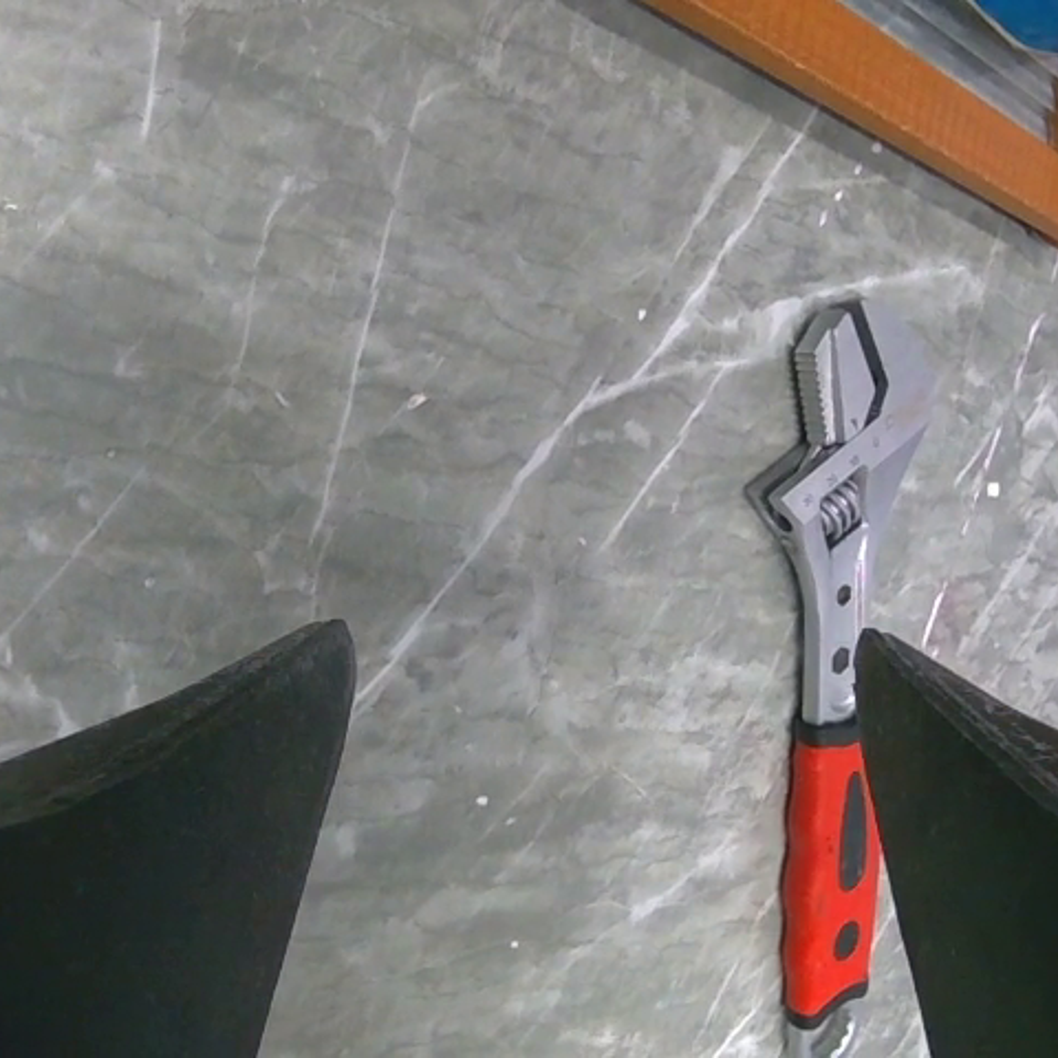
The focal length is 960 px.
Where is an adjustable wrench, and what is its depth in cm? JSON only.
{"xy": [825, 490], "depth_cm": 26.3}
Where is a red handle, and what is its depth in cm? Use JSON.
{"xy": [832, 854], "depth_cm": 29.6}
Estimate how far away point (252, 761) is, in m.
0.11
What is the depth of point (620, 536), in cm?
24.4
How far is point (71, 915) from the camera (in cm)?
7.6
